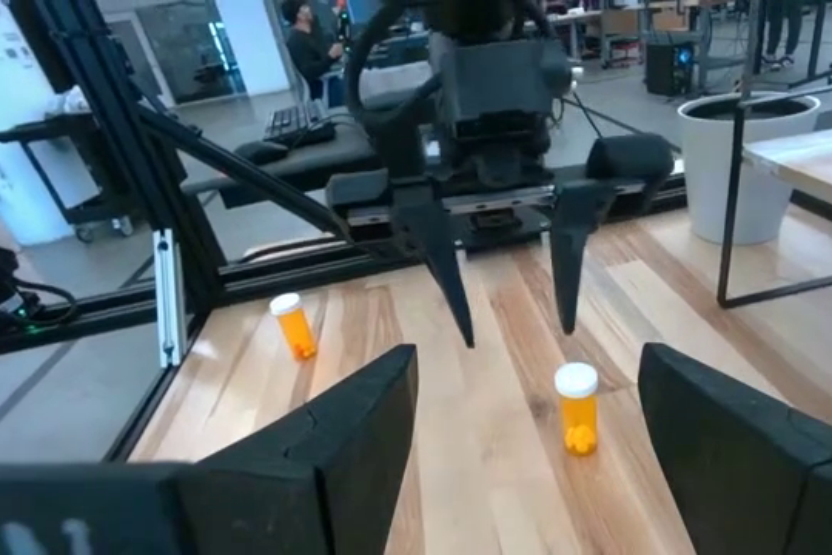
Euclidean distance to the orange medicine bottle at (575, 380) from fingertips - 21.1 centimeters
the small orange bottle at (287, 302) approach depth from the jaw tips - 32.9 centimeters
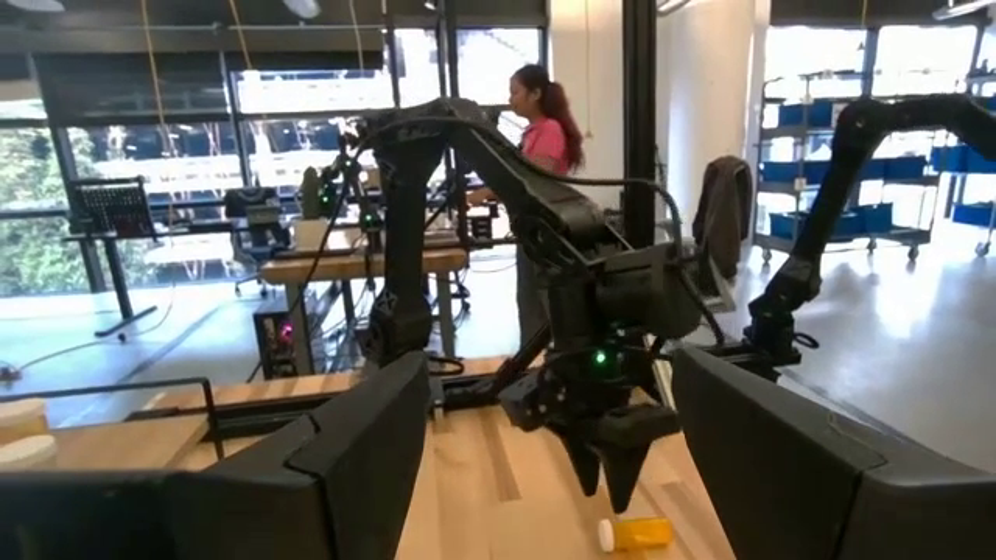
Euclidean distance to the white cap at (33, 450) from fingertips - 32.7 centimeters
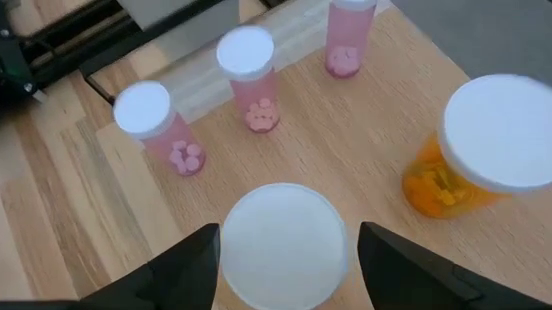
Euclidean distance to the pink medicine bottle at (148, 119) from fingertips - 7.7 centimeters
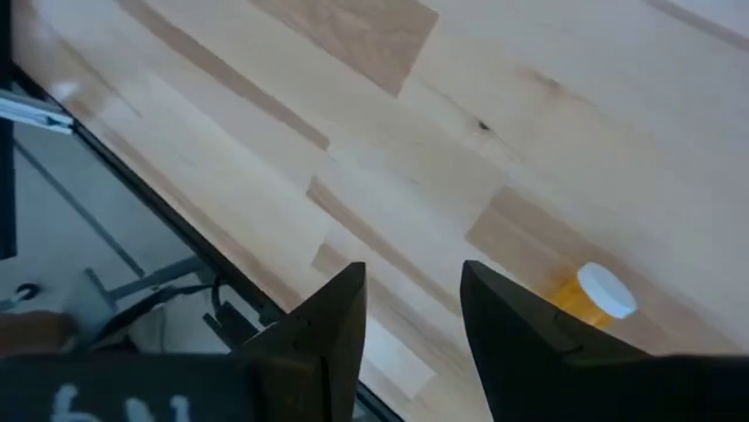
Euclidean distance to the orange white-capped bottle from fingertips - 10.4 centimeters
